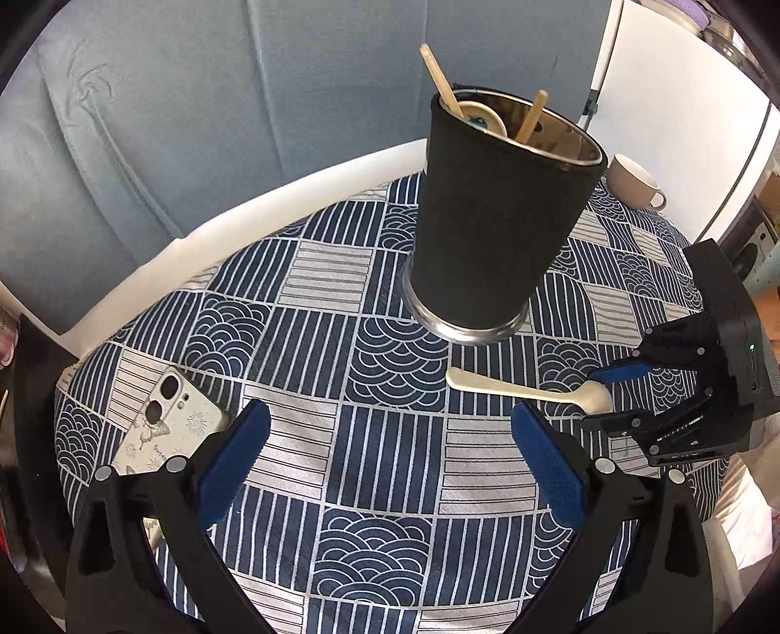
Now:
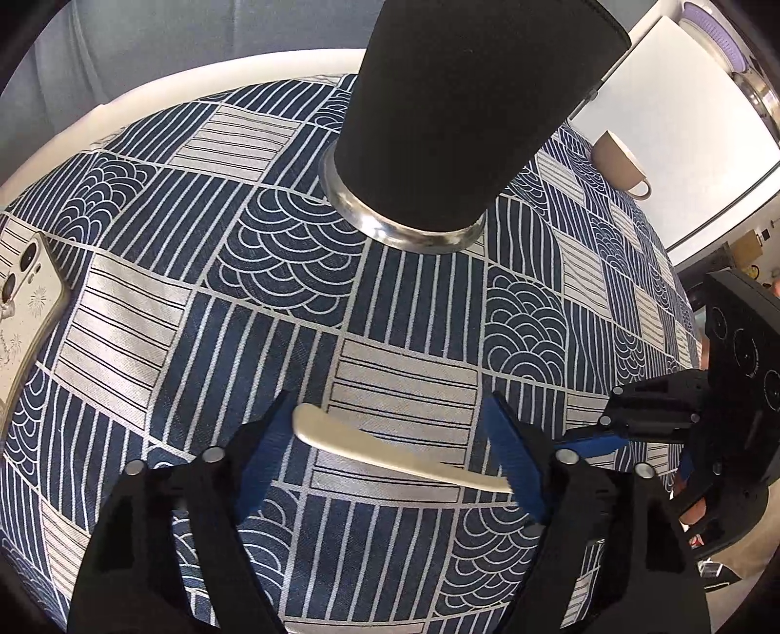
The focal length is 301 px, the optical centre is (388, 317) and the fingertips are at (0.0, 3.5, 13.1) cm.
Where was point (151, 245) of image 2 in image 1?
[292, 374]
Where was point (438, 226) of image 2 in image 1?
[496, 323]
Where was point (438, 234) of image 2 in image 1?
[497, 328]
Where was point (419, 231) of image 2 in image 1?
[484, 330]
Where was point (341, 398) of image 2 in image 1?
[452, 455]
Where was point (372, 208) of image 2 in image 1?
[448, 322]
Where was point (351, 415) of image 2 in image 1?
[459, 464]
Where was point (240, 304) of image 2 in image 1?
[375, 408]
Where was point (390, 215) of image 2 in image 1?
[462, 325]
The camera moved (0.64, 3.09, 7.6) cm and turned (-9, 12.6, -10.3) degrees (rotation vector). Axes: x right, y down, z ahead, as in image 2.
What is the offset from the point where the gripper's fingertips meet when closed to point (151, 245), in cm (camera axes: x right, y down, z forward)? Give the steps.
In image 1: (292, 374)
Lens distortion: too large to triangulate
Depth ~ 12.0 cm
Right of the camera ~ -12.6 cm
Down from the camera ~ -3.8 cm
From the fingertips = (right, down, depth) - fingertips = (-12.6, -3.8, 12.0) - (0.0, 3.5, 13.1) = (-12.6, -7.3, -1.1) cm
Between the fingers? no
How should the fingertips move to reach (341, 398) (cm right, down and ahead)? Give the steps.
In image 1: (452, 455)
Lens distortion: too large to triangulate
Depth ~ 12.9 cm
Right of the camera ~ -2.1 cm
Down from the camera ~ 3.6 cm
From the fingertips = (right, down, depth) - fingertips = (-2.1, 3.6, 12.9) - (0.0, 3.5, 13.1) = (-2.1, 0.1, -0.2) cm
Between the fingers? maybe
